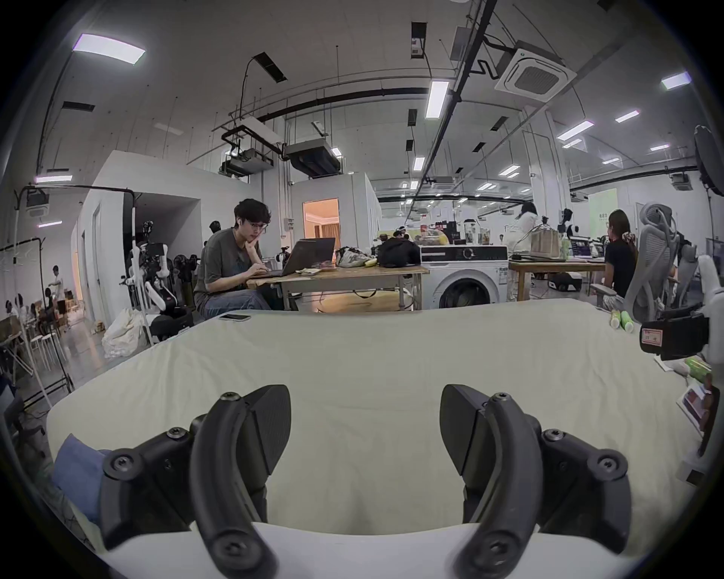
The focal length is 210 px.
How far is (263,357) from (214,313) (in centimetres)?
83.8

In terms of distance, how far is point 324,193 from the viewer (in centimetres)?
591.9

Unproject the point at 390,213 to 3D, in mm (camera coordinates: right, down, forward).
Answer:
(1021, -2816, 7561)

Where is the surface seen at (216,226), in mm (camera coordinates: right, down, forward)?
(-2452, -1074, 2971)

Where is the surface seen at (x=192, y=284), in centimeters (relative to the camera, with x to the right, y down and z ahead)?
(-348.4, -11.2, 352.0)

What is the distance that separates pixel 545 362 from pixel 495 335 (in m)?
0.209

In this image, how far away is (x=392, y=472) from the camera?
0.702 ft

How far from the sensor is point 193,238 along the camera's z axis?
375.0 centimetres

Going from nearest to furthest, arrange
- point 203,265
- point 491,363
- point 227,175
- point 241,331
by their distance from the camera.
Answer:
point 491,363 → point 241,331 → point 203,265 → point 227,175

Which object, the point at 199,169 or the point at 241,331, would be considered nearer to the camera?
the point at 241,331

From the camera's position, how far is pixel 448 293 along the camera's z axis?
1.264 metres

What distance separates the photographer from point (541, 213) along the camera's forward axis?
4.509m

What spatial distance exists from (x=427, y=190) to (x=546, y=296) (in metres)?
5.989

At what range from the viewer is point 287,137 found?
4.955 metres

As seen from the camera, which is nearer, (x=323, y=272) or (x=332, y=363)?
(x=332, y=363)

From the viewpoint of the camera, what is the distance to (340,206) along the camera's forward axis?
5.963m

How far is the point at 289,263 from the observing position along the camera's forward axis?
109.7 centimetres

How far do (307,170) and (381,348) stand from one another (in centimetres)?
593.0

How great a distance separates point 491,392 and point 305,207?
663.3 cm

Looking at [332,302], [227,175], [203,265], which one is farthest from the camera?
[227,175]

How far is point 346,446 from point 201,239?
5105mm

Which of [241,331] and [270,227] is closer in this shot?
[241,331]

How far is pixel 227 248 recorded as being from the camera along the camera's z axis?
1176mm
